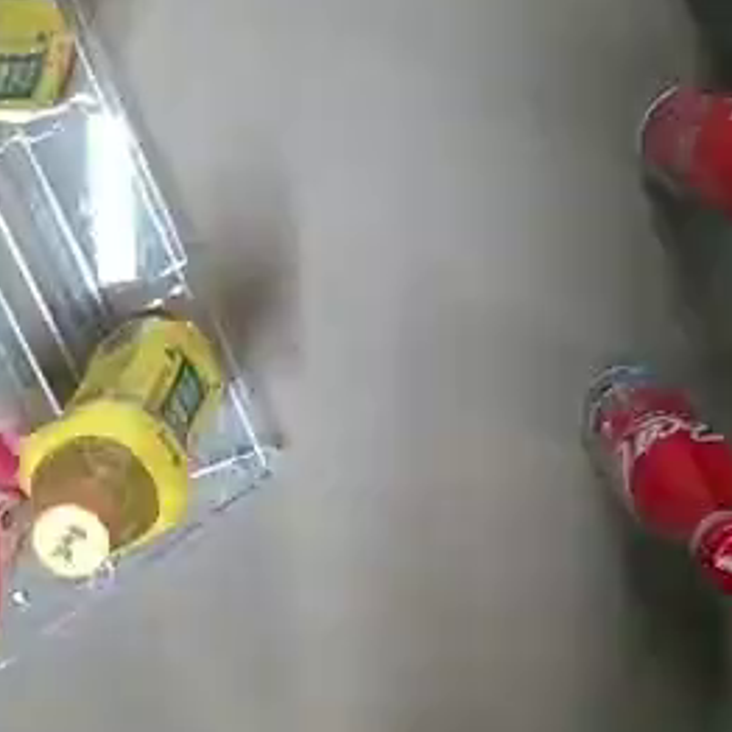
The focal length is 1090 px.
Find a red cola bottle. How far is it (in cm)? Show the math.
Pixel: (666, 462)
Opposite edges: (631, 516), (730, 448)
Size in the image = √((730 − 631)² + (516 − 448)²) = 120 px
True size ≈ 5.1 cm
Depth = focal length × true size ÷ size in the image = 1090 × 5.1 ÷ 120 = 46.3 cm
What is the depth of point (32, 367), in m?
0.60
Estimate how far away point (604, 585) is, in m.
0.62
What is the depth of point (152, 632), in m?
0.65
